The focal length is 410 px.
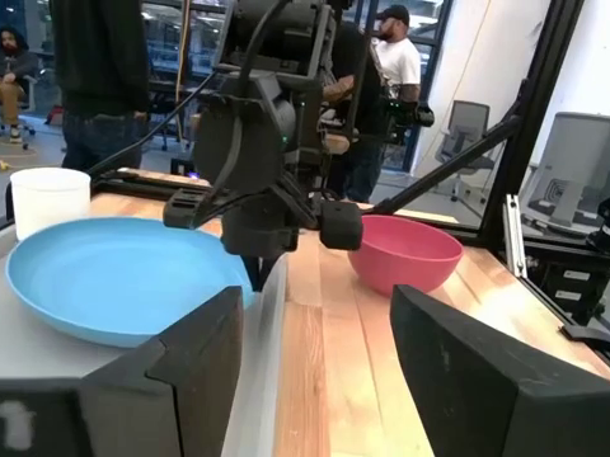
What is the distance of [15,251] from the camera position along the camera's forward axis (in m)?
0.38

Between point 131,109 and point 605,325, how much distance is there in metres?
2.83

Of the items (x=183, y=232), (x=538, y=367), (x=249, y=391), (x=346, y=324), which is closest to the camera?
(x=538, y=367)

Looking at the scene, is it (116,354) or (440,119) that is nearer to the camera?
(116,354)

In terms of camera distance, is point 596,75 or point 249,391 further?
point 596,75

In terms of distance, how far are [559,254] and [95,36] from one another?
125.9 centimetres

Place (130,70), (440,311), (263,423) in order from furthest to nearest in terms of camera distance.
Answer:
(130,70), (263,423), (440,311)

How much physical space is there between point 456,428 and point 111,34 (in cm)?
131.3

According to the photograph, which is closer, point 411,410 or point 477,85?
point 411,410

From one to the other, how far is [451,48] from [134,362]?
4422mm

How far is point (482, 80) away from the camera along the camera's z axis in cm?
390.9

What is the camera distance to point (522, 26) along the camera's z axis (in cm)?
377.5

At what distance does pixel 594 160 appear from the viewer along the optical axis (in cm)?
233.4

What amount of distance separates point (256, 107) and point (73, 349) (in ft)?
0.86

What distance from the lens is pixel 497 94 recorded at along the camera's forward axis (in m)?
3.91

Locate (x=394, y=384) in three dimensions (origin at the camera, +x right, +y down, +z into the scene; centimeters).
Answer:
(8.1, 14.2, 37.7)

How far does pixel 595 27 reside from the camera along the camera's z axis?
3473 mm

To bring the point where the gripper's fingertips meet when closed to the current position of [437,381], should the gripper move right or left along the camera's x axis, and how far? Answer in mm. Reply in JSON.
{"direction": "right", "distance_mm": 22}

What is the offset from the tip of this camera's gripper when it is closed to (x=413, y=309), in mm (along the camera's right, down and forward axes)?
(19, -2, -18)

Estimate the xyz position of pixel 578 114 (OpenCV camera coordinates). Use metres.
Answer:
(1.521, -0.633, 2.360)

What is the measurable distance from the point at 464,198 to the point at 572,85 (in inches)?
50.06

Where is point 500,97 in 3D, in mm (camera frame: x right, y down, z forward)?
(1806, -1223, 3913)

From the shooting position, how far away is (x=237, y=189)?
283 millimetres

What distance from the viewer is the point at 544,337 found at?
50.3 cm

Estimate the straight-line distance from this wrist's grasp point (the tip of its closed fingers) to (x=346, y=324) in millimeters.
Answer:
362

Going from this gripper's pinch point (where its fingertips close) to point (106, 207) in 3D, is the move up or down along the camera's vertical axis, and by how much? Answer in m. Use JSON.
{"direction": "up", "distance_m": 0.055}

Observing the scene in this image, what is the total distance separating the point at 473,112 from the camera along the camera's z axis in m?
3.80
